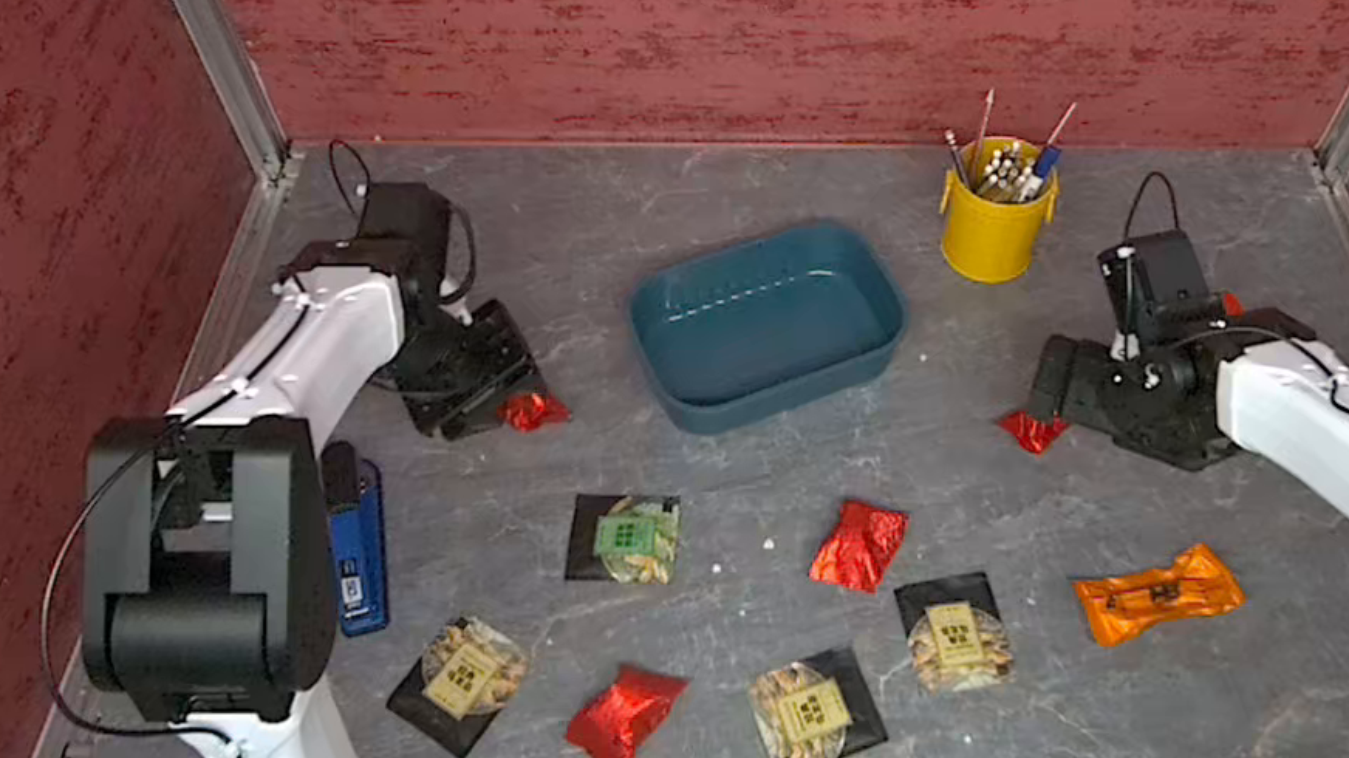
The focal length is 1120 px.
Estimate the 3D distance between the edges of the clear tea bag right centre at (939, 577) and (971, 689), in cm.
8.8
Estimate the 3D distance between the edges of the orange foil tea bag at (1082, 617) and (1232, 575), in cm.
13.4
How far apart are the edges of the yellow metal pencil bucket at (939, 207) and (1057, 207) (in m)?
0.111
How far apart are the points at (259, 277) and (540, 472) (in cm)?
39.1
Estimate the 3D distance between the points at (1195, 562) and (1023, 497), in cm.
14.5
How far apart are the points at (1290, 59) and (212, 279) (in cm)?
115.9
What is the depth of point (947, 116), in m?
1.241
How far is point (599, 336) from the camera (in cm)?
108.1
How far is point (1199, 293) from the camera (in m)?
0.747
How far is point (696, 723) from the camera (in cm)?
85.5
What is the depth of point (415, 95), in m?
1.219
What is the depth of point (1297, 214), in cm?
120.1
